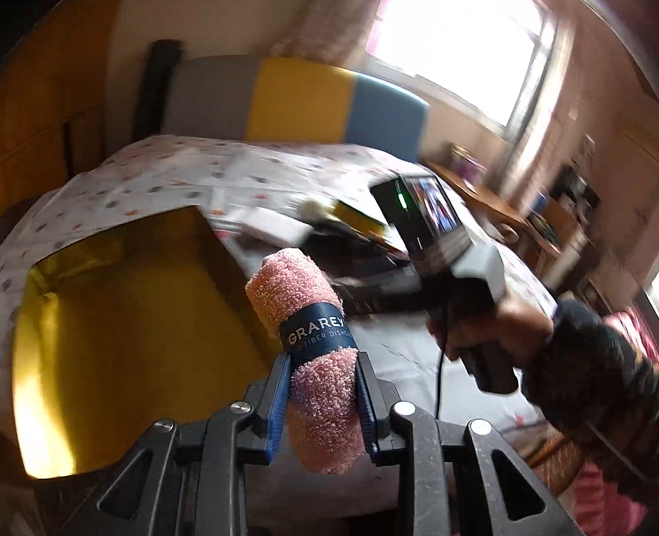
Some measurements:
> I want to know how far the open gold-lined box at (x=130, y=324) is from the camera.
Roughly 8.4 inches.
> What is the distance between the open gold-lined box at (x=130, y=324) and the rolled pink dishcloth at (x=311, y=358), measured point to point?
Roughly 9.1 inches.
> Which is the more faraway one, the rolled pink dishcloth at (x=311, y=358) or pixel (x=365, y=217)?
Pixel (x=365, y=217).
> Give the range difference of pixel (x=526, y=236) relative to pixel (x=238, y=231).
Roughly 43.3 inches.
> Of the two, pixel (x=456, y=295) and pixel (x=148, y=337), which is closest to the camera?
Pixel (x=456, y=295).
> what depth is pixel (x=132, y=292) at
Roughly 9.6 inches.
> What's the z-distance of pixel (x=251, y=369) from the camera?
Roughly 8.8 inches.
> Find the distance between pixel (x=526, y=236) and pixel (x=238, y=231).
Roughly 76.5 inches.
